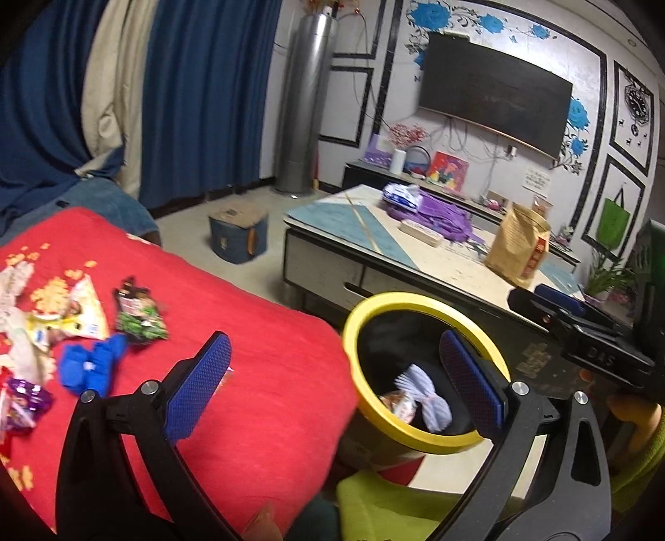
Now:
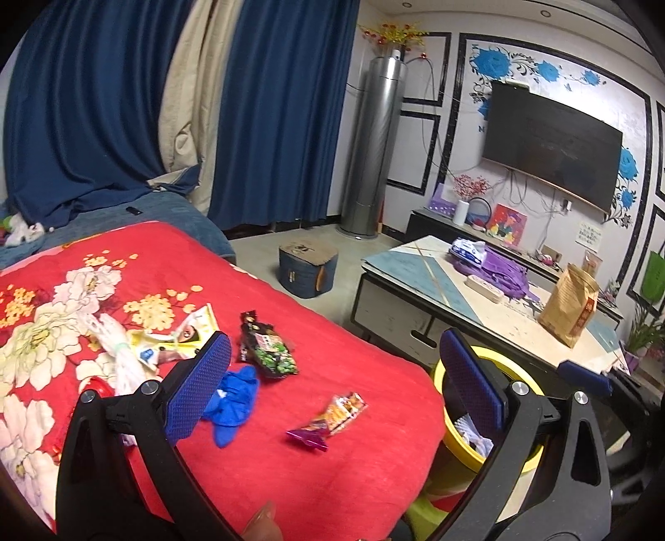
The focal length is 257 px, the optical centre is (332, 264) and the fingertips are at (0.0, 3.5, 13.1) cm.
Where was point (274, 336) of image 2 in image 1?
[145, 300]
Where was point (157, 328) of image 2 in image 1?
[52, 310]
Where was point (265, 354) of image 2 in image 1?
[131, 319]
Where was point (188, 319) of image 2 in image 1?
[72, 294]
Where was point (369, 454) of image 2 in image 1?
[234, 433]
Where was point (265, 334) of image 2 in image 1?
[135, 298]
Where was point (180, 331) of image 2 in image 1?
[66, 308]
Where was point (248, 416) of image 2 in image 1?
[106, 387]
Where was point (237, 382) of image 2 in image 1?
[102, 352]
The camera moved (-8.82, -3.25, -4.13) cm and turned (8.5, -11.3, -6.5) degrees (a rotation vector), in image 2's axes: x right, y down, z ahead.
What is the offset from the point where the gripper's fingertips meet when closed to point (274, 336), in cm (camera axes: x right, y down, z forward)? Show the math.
In image 1: (145, 300)
Lens distortion: too large to triangulate
Depth by eye ≈ 28.3 cm
Right of the camera ≈ -6.7 cm
Down from the camera ≈ 8.3 cm
From the fingertips = (right, down, depth) − fingertips = (-6.7, 8.3, 28.3) − (0.0, 3.5, 13.1) = (-6.7, 4.8, 15.2) cm
If I closed now, would that point be between the fingertips? no
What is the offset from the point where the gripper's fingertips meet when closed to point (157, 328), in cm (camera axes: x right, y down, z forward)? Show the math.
In image 1: (52, 310)
Lens distortion: too large to triangulate
Depth by eye ≈ 25.8 cm
Right of the camera ≈ -21.8 cm
Down from the camera ≈ 8.0 cm
From the fingertips = (right, down, depth) − fingertips = (-21.8, 8.0, 25.8) − (0.0, 3.5, 13.1) = (-21.8, 4.5, 12.7) cm
If I closed now, would that point be between the fingertips? no
